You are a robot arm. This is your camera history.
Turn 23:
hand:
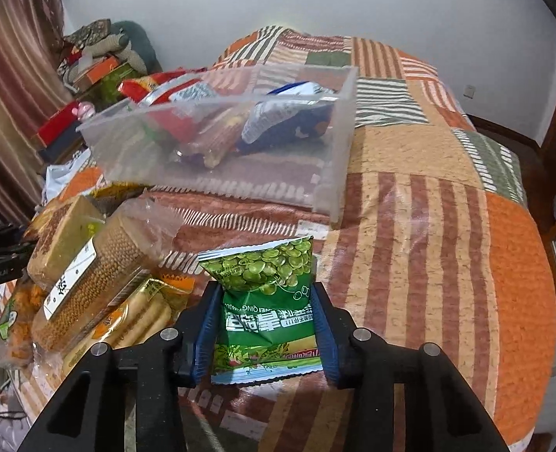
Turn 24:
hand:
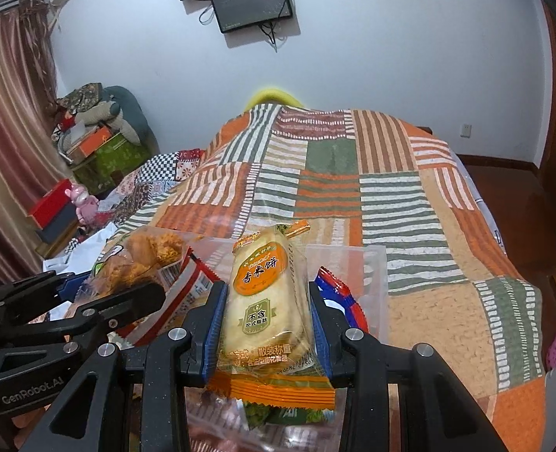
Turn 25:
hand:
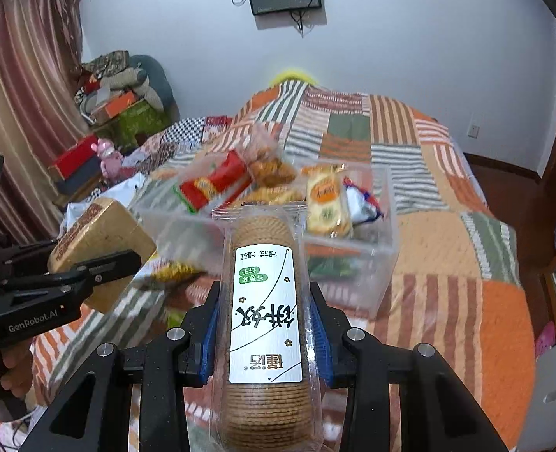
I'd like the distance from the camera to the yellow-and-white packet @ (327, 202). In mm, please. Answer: That's 219 millimeters.
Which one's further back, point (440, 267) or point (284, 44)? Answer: Point (284, 44) is deeper.
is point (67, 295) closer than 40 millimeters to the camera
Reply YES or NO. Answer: NO.
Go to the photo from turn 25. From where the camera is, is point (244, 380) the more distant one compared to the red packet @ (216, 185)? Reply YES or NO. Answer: NO.
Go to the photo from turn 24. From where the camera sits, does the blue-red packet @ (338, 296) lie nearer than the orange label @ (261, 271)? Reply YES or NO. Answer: NO.
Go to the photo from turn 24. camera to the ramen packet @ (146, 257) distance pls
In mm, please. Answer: Close to 128 millimeters.
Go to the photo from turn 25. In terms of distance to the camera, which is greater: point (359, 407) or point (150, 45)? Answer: I'd go with point (150, 45).
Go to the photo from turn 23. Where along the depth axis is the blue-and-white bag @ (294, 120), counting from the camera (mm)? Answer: Approximately 113 millimeters.
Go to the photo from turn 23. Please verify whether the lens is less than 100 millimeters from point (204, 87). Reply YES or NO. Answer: NO.
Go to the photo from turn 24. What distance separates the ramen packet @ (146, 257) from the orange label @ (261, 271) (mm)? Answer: roughly 74 millimeters
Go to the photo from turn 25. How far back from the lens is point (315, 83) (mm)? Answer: Looks like 1300 millimeters.
